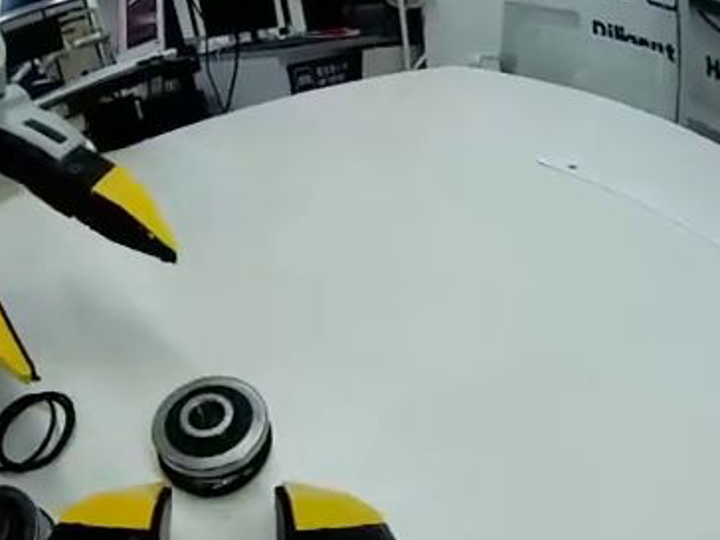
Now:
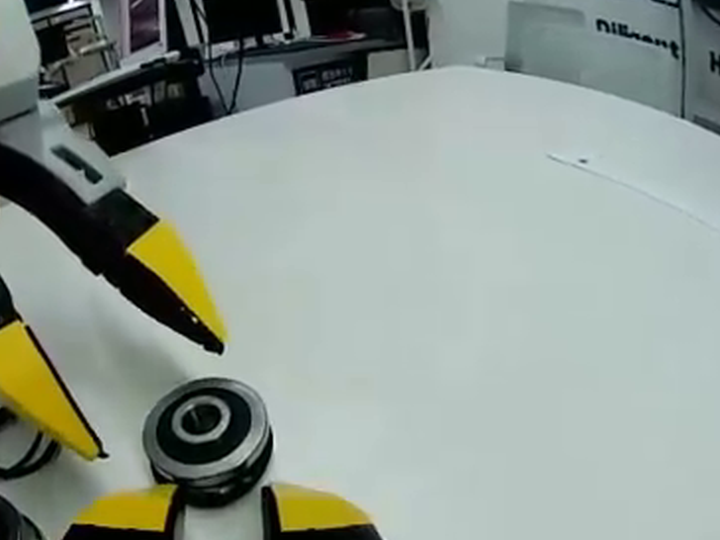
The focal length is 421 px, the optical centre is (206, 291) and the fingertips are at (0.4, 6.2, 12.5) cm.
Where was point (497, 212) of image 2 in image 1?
[486, 217]
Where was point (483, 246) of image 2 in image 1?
[471, 251]
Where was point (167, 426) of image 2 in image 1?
[174, 421]
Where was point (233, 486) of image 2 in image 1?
[234, 478]
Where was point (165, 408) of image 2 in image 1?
[172, 404]
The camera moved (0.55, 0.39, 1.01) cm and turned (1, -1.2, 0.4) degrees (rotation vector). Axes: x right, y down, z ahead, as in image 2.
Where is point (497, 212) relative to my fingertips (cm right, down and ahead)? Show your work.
In image 1: (486, 217)
Lens distortion: large, but it has little effect on this depth
Without the rotation = (486, 217) rotated by (-1, 1.2, -0.4) degrees = (498, 222)
Shift in y = 222 − 212 = 10 px
Pixels from centre = 222 − 291 = -69 px
Depth = (focal length × move down − pixels from centre × move ahead) / shift = (421 × 0.39 − (-69) × 1.01) / 10 = (164.19 − (-69.69)) / 10 = 233.88 / 10 = 23.4 cm
Right of the camera ≈ 19.9 cm
Down from the camera ≈ -5.4 cm
From the fingertips = (right, down, depth) − fingertips = (19.9, -5.4, 23.4) − (0.4, 6.2, 12.5) = (19.5, -11.6, 10.9) cm
Between the fingers? no
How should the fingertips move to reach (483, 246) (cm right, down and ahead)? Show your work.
In image 1: (471, 251)
Lens distortion: large, but it has little effect on this depth
Without the rotation = (471, 251) rotated by (-1, 1.2, -0.4) degrees = (483, 256)
Shift in y = 256 − 246 = 10 px
Pixels from centre = 256 − 291 = -35 px
Depth = (focal length × move down − pixels from centre × move ahead) / shift = (421 × 0.39 − (-35) × 1.01) / 10 = (164.19 − (-35.35)) / 10 = 199.54 / 10 = 20.0 cm
Right of the camera ≈ 15.7 cm
Down from the camera ≈ -2.6 cm
From the fingertips = (right, down, depth) − fingertips = (15.7, -2.6, 20.0) − (0.4, 6.2, 12.5) = (15.3, -8.8, 7.5) cm
Between the fingers? no
